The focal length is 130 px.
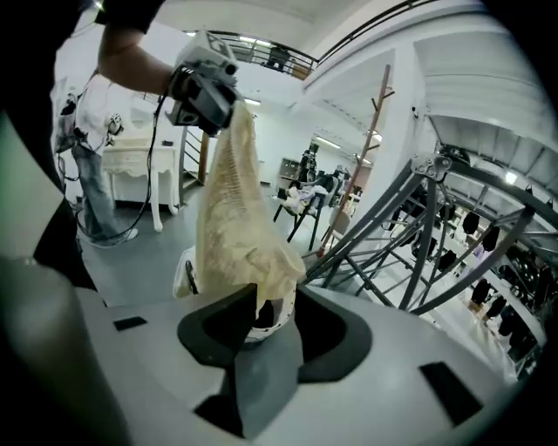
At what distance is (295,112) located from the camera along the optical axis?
344.4 cm

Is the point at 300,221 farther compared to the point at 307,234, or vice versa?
the point at 307,234

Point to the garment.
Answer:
(234, 219)

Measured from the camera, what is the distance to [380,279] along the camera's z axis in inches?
49.90

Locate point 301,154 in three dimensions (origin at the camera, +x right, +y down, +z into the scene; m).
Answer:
(0.775, -2.295, 4.326)

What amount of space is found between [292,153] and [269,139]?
0.900 metres

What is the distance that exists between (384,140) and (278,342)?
4.600ft

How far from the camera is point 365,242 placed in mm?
1013

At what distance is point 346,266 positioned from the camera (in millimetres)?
1163

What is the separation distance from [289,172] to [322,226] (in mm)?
2819

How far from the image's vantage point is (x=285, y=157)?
4196 mm

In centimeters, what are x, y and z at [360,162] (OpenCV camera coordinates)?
(54.9, -38.9, 77.0)

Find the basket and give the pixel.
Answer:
(185, 271)

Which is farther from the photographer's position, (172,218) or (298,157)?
(298,157)

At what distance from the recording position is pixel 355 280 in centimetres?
111.8

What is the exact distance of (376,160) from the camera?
2.968 ft

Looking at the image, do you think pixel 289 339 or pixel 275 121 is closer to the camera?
pixel 289 339

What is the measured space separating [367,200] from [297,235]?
0.928 meters

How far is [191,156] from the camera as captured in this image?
101.71 inches
